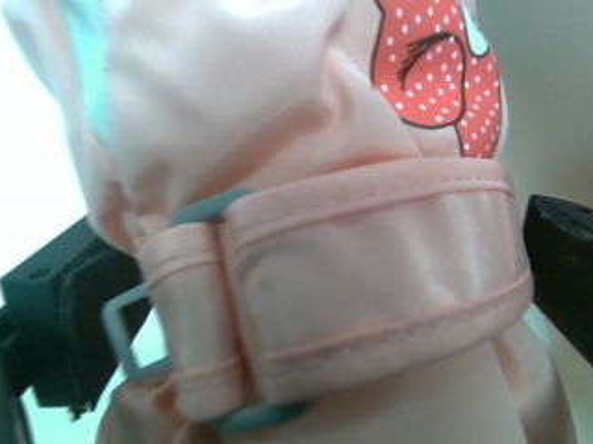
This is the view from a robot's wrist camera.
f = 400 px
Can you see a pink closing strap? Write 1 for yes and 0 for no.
1

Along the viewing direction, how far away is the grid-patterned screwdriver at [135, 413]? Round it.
not visible

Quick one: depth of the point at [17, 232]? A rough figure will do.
154 millimeters

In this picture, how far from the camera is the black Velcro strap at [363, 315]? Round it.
black Velcro strap not found

